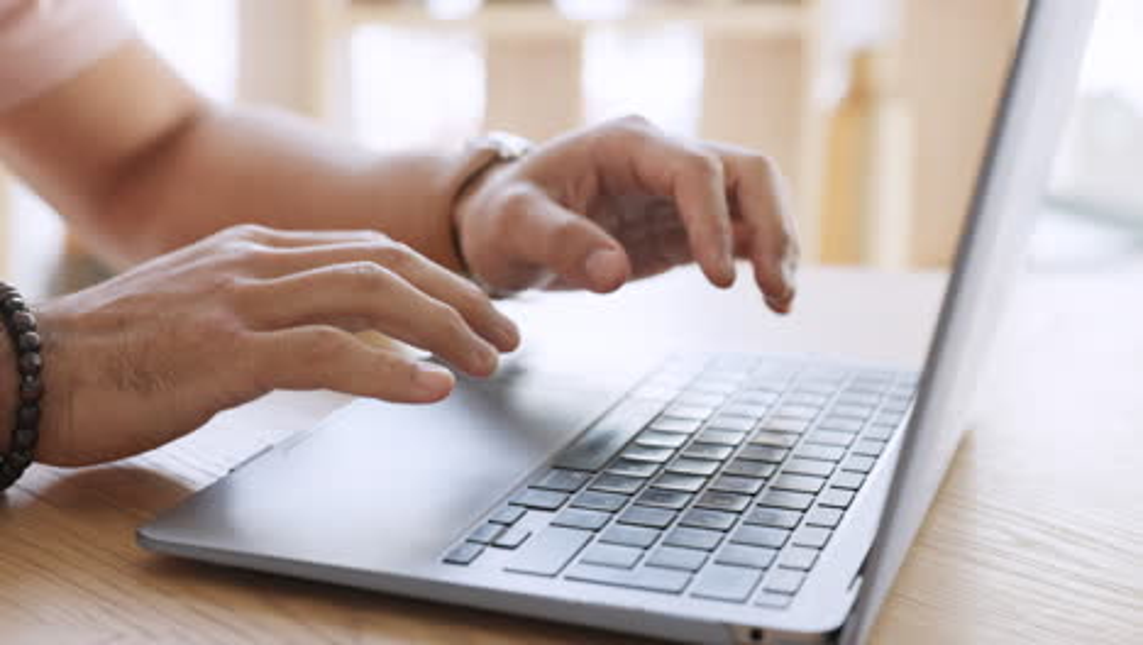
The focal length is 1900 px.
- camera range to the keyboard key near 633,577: 0.592 m
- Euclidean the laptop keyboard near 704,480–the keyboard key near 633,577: 0.096 m
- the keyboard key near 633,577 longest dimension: 0.037 m
